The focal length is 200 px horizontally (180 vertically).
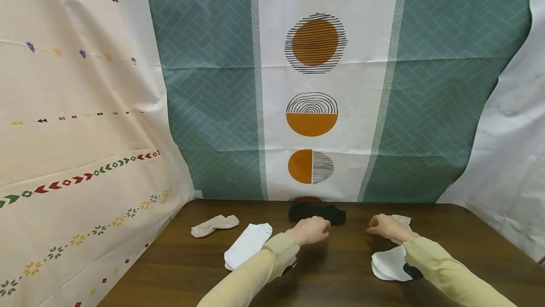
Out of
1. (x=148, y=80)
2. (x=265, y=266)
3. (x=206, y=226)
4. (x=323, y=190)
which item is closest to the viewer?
(x=265, y=266)

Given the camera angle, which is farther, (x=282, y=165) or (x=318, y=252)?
(x=282, y=165)

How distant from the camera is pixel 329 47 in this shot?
1.685 feet

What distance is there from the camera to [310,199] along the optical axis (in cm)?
74.7

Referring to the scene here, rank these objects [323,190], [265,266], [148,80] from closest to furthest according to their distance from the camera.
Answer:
[265,266] → [148,80] → [323,190]

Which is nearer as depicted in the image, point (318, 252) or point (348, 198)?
point (318, 252)

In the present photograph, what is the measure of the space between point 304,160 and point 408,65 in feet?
1.28

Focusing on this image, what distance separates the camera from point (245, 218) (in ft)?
2.20

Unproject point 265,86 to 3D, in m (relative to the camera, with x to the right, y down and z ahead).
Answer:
(-0.031, -0.224, 0.603)

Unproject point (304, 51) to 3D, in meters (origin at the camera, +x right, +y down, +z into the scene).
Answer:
(0.079, -0.304, 0.536)

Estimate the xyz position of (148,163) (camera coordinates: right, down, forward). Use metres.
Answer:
(-0.376, 0.030, 0.598)

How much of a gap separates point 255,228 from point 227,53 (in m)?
0.56

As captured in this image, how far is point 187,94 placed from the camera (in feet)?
1.88

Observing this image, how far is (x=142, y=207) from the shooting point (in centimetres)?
58.5

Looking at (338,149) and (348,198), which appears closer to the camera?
(338,149)

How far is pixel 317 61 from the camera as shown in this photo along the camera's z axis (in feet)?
1.78

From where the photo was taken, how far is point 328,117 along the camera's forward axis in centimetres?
59.0

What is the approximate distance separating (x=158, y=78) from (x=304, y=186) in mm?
577

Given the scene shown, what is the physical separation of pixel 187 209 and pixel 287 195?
375mm

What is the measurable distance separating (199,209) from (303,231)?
1.477 feet

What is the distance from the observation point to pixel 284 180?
712 mm

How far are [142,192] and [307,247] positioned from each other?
0.51 meters

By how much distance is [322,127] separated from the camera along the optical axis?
1.988 feet
